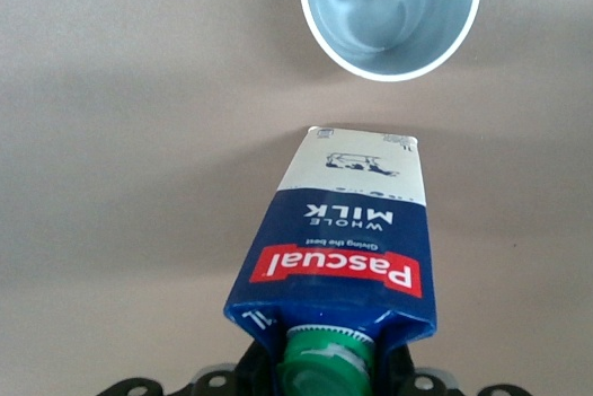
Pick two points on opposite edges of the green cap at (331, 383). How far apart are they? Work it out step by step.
Actual size ≈ 2.6 cm
Edges: (284, 390), (369, 379)
Size in pixels = sqrt((369 - 284)^2 + (390 - 379)^2) = 86 px
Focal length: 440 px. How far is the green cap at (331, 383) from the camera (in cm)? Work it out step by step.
Depth = focal length * actual size / size in pixels = 440 * 2.6 / 86 = 13.3 cm
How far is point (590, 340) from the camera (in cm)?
41.1
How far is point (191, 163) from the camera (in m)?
0.320
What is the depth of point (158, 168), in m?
0.320
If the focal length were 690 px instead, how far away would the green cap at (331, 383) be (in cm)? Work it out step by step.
Depth = focal length * actual size / size in pixels = 690 * 2.6 / 86 = 20.9 cm
